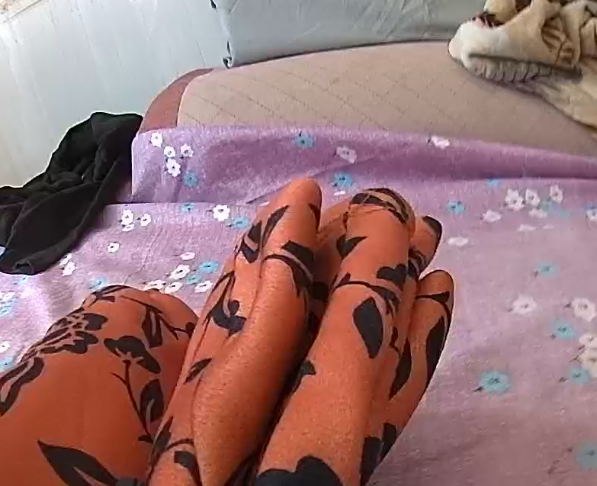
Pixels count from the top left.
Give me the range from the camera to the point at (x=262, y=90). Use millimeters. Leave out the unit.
646
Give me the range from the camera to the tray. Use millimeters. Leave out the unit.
No tray in view.
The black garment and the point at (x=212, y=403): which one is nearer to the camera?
point at (x=212, y=403)
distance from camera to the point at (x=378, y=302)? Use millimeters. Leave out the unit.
122
